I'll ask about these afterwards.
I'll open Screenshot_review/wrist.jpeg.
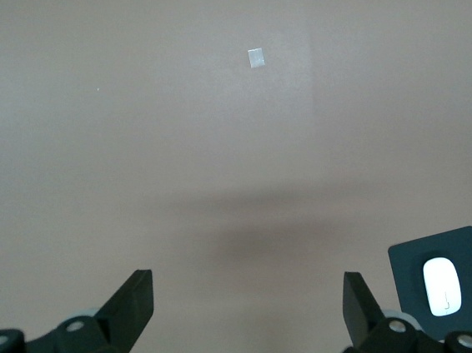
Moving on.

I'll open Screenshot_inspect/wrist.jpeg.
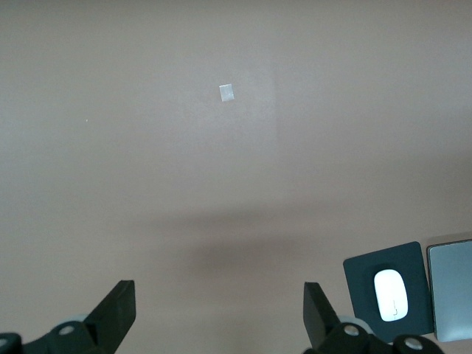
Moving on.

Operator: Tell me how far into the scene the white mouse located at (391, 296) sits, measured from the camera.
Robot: About 57.3 cm.
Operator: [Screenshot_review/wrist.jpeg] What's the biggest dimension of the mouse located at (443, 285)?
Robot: Best guess, 11.0 cm.
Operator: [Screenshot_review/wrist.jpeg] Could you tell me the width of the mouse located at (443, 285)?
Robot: About 6.0 cm across.
